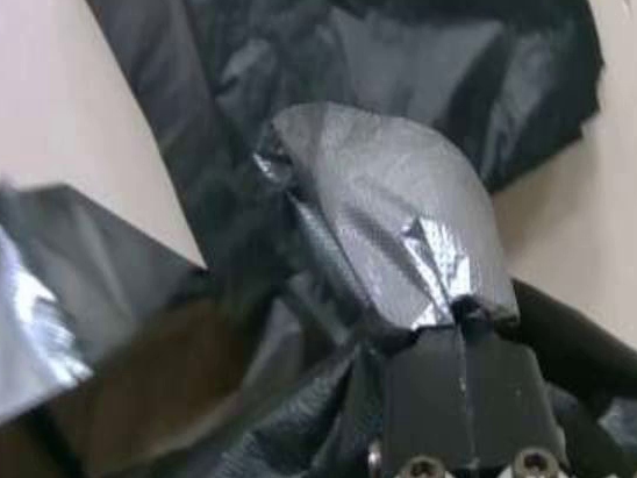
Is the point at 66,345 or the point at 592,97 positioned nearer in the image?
the point at 66,345

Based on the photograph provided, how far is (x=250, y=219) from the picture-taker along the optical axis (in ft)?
1.399

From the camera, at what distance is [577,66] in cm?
36.6

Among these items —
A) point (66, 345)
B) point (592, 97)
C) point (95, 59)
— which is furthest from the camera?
point (95, 59)

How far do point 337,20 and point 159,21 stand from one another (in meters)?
0.128

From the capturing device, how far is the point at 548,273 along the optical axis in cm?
46.3

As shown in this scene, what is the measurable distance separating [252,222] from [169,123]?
0.280 feet

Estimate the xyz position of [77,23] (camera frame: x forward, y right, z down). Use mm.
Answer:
(494, -189, -128)

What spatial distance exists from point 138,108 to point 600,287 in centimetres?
40.5

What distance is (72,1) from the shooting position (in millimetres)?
488

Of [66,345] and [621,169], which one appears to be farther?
[621,169]

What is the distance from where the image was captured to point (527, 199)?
1.473 feet

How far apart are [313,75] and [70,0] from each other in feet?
0.713

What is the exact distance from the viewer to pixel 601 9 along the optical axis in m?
0.387

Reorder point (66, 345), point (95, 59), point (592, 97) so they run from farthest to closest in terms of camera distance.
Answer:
1. point (95, 59)
2. point (592, 97)
3. point (66, 345)

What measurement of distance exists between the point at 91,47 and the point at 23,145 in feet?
0.353

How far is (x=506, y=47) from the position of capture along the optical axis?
37.0cm

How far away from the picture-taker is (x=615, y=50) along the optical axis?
393 millimetres

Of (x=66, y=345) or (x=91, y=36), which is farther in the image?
(x=91, y=36)

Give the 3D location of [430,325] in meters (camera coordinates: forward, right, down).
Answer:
(0.122, 0.025, 0.014)

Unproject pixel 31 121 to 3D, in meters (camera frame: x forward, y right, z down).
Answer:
(0.538, -0.244, -0.075)

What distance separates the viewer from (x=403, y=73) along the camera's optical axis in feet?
1.262

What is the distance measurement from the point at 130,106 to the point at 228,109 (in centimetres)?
12.5
